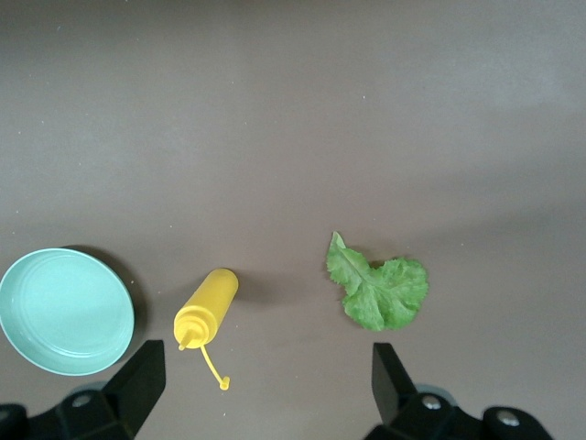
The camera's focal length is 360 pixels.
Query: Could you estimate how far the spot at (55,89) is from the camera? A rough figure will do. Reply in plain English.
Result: Close to 19 in.
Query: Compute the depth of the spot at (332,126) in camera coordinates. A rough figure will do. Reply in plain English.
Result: Around 19 in.
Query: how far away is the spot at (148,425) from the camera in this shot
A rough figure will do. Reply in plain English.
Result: The depth is 23 in.
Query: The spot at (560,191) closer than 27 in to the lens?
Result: yes
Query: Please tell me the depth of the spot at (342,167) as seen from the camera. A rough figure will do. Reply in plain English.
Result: 19 in, roughly.
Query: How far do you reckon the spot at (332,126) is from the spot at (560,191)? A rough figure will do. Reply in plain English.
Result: Approximately 13 in.
